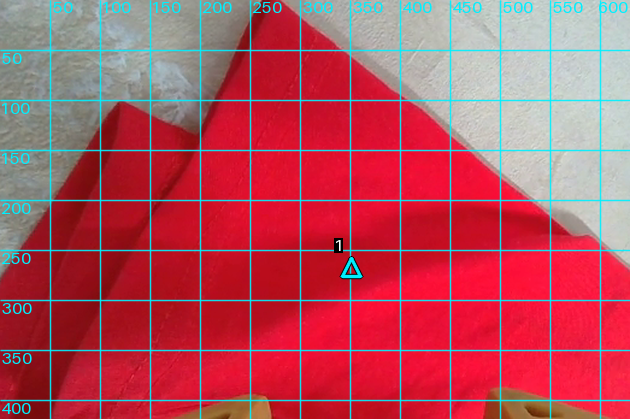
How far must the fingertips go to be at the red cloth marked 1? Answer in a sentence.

The red cloth marked 1 lies roughly 70 mm from the fingertips.

